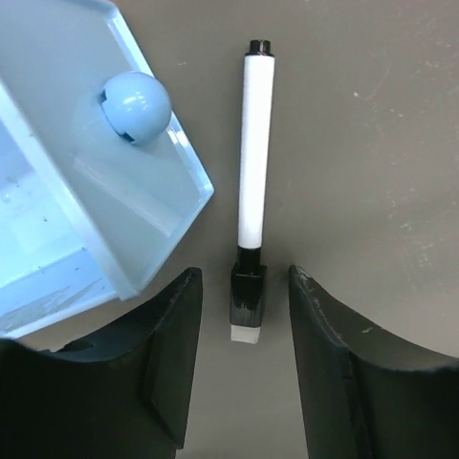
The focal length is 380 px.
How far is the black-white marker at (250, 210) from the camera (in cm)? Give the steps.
Actual size ≈ 11.1 cm
Endpoints: (245, 341), (258, 40)
Size in the image = √((258 - 245)² + (341 - 40)²) = 301 px
Depth = focal length · actual size / size in the image = 380 · 11.1 / 301 = 14.0 cm
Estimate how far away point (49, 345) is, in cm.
18.7
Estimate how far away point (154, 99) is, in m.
0.10
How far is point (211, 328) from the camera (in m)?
0.17
